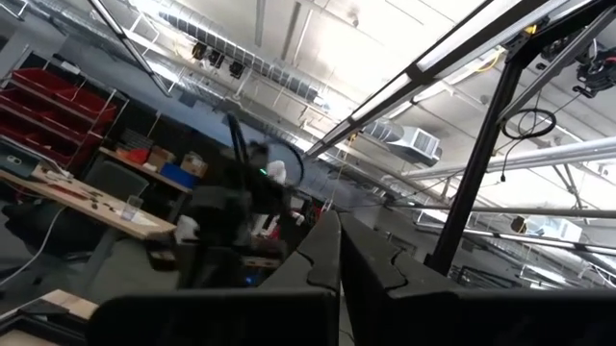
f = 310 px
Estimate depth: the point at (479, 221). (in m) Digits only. 4.820
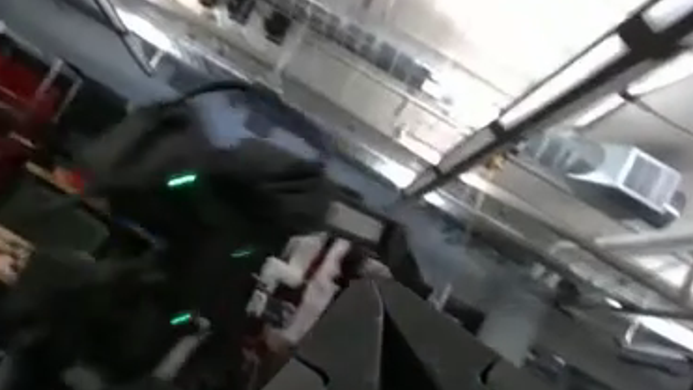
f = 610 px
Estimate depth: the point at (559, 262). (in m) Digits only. 5.074
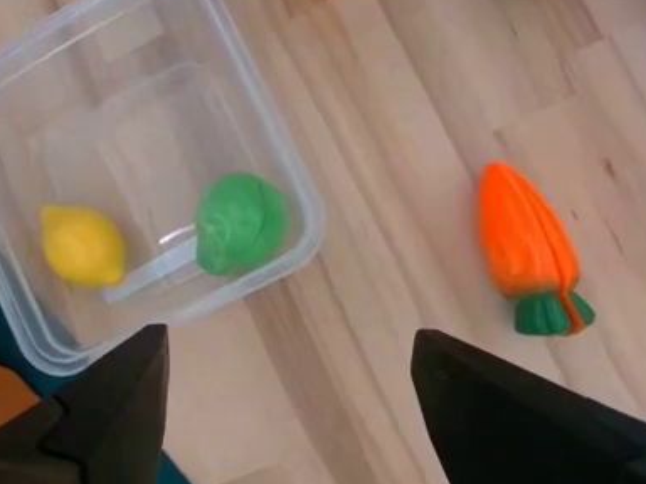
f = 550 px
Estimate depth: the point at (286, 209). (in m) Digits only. 0.291
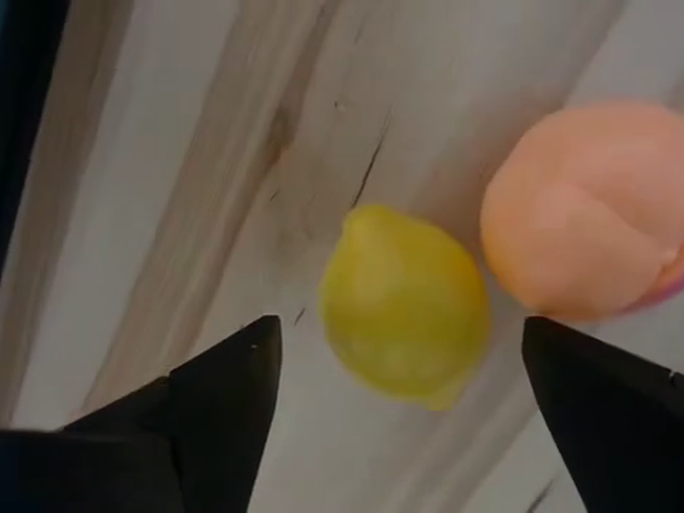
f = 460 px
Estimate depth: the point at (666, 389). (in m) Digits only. 0.066
